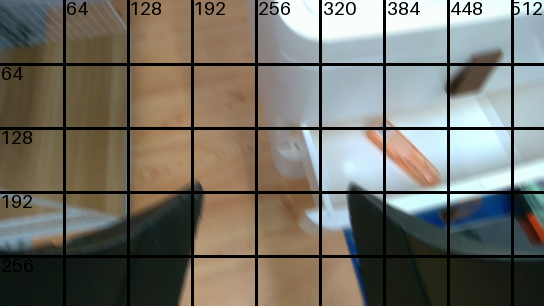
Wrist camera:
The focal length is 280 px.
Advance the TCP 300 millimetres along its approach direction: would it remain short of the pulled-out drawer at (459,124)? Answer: No.
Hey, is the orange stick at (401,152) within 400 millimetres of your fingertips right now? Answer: Yes.
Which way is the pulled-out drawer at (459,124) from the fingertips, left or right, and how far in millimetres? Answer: 202 millimetres to the right.
